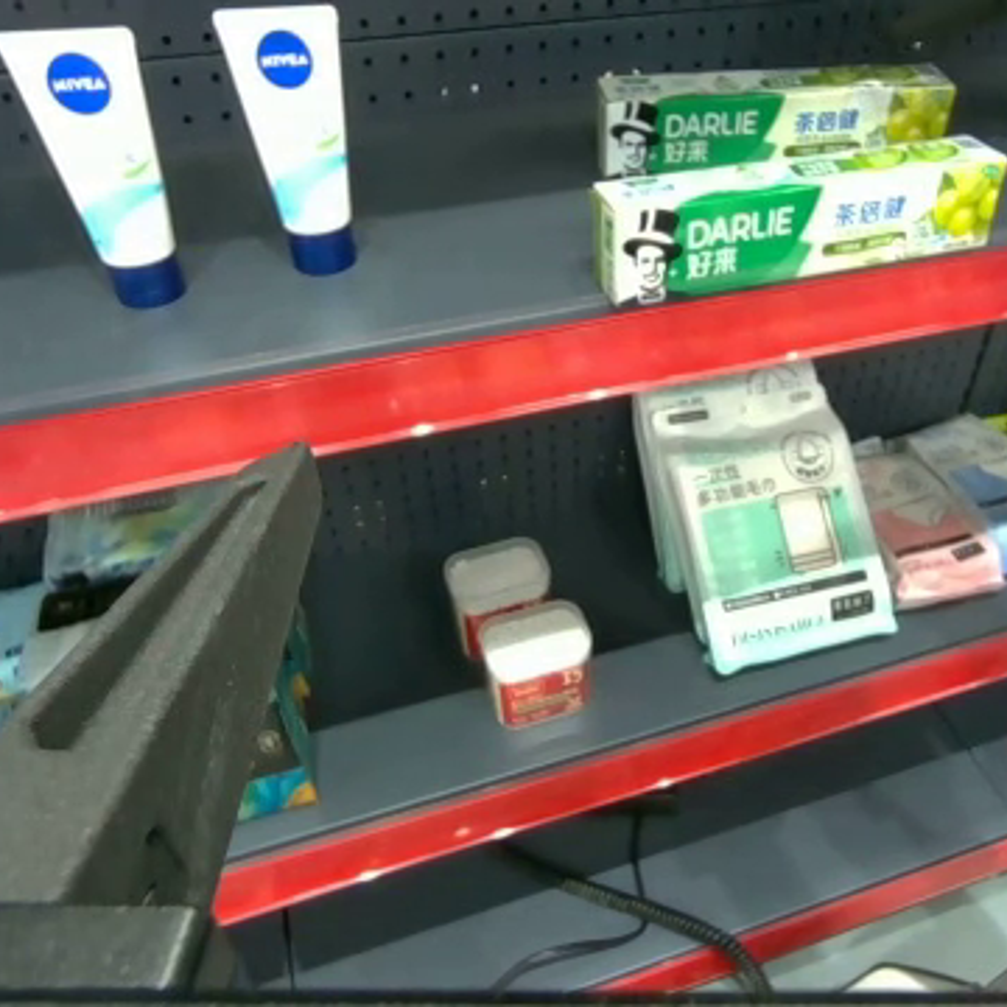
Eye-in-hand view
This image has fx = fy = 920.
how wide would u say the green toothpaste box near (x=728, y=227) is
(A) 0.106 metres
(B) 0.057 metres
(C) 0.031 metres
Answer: B
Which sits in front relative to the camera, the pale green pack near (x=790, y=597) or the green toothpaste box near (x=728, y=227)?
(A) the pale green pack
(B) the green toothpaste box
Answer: B
